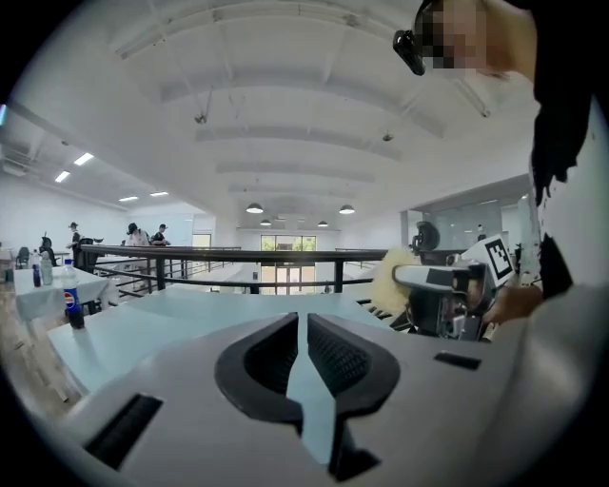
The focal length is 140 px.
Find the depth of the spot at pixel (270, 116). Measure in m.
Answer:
2.525
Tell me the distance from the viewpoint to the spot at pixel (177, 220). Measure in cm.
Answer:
466.7
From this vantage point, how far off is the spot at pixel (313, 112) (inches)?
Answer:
95.8
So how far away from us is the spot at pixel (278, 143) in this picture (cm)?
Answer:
340.0
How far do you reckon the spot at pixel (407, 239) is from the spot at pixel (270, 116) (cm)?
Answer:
523.6
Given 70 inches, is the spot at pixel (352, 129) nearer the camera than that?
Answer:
nope
